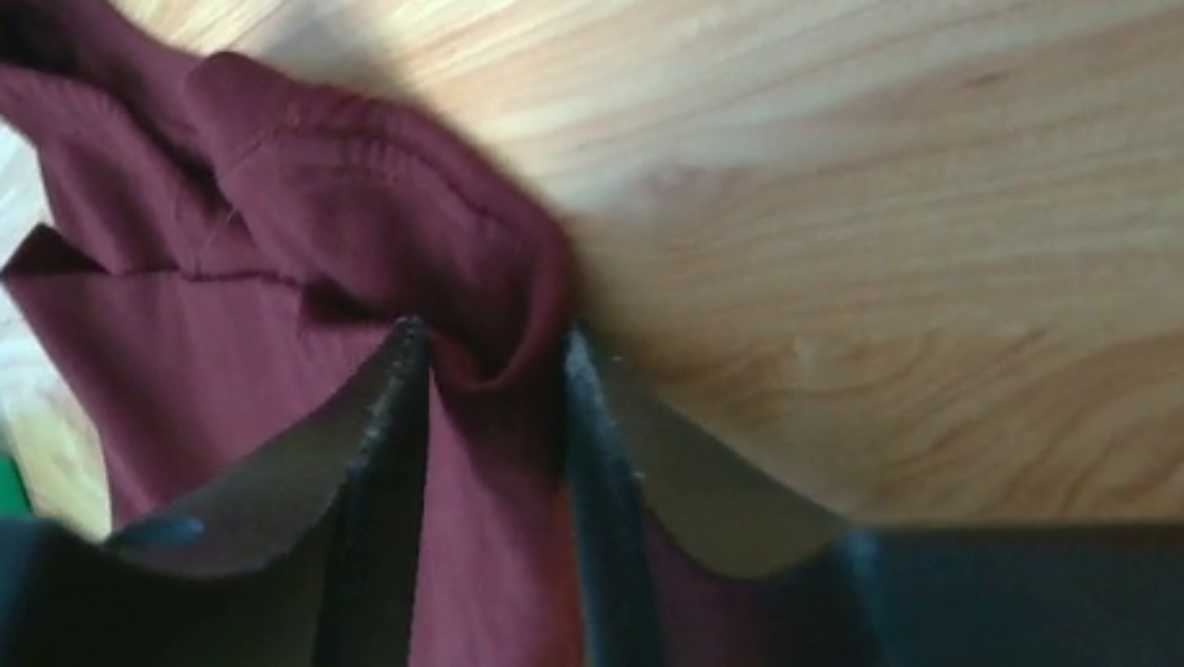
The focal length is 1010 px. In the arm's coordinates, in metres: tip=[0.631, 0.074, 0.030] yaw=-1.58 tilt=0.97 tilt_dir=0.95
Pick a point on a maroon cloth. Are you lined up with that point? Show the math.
Maroon cloth: at (254, 218)
Going straight down, the gripper lands at: (500, 338)
Error right in the image ≈ -0.055 m
Error up in the image ≈ 0.005 m
Image right, in the arm's axes = (cos(yaw), sin(yaw)) = (cos(-1.58), sin(-1.58)) = (-0.009, -1.000)
Image up, in the arm's axes = (-sin(yaw), cos(yaw)) = (1.000, -0.009)
Move = error right × image right + error up × image up = -0.055 × (-0.009, -1.000) + 0.005 × (1.000, -0.009) = (0.005, 0.055) m
Target = tip + move = (0.631, 0.074) + (0.005, 0.055) = (0.636, 0.129) m
Distance to move = √(0.005² + 0.055²) = 0.055 m
Lined up (within 0.02 m)? 0.055 ≥ 0.02, so no
